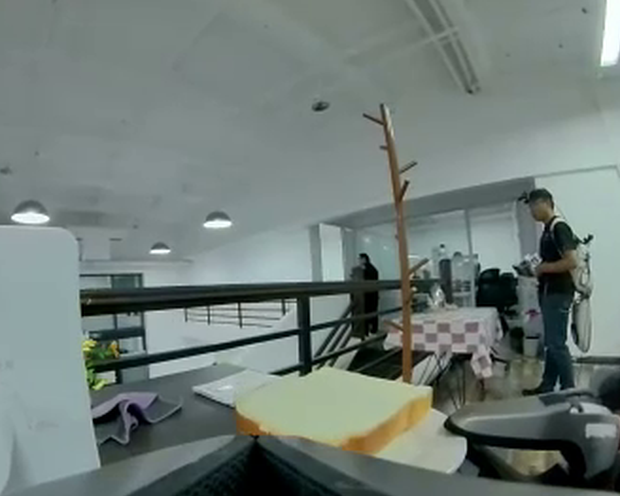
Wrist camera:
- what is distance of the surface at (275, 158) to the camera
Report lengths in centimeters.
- ~499.0 cm
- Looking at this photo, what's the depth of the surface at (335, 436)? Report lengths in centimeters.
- ~13.7 cm
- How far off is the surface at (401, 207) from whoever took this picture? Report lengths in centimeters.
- ~110.5 cm
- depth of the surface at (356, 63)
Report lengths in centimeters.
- ~325.8 cm
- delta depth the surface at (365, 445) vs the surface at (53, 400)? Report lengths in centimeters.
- ~7.5 cm
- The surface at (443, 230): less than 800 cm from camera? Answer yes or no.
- Yes
